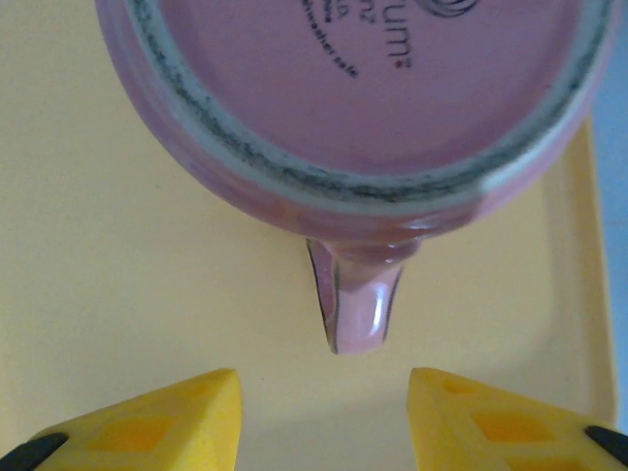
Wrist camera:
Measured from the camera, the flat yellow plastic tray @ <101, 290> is 17 cm away.
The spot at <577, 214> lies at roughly 18 cm from the camera.
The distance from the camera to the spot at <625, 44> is 19 cm.
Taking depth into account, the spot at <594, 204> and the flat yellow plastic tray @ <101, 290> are 22 cm apart.
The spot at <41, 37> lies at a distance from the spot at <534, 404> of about 21 cm.
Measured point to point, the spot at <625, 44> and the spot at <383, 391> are 20 cm apart.
